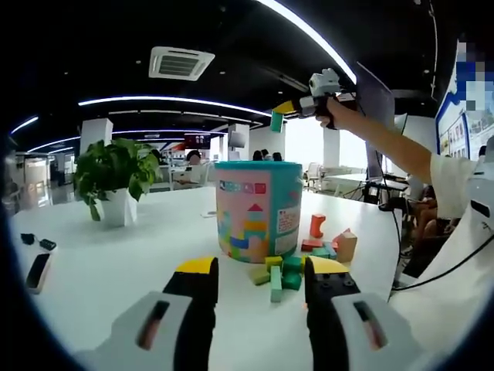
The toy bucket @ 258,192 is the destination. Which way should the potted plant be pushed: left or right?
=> right
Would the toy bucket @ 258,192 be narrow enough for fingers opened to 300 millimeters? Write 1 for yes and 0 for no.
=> 1
